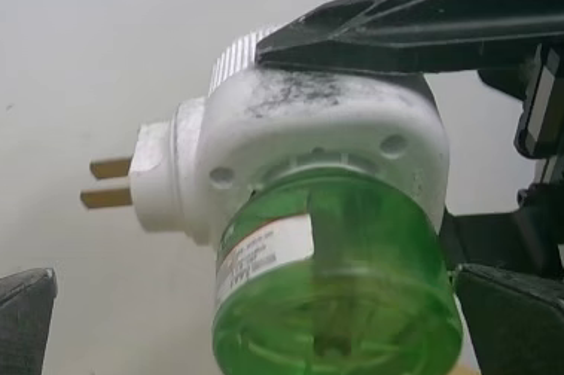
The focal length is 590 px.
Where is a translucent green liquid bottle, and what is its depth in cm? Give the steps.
Location: (338, 319)
Edges: (215, 326), (442, 261)
Span in the image = √((442 − 215)² + (326 − 261)²) = 236 px
True span ≈ 4.0 cm
Distance = focal length × true span / span in the image = 590 × 4.0 / 236 = 10.0 cm
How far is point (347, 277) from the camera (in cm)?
9.2
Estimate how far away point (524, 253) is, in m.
0.147
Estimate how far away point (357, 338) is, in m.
0.100
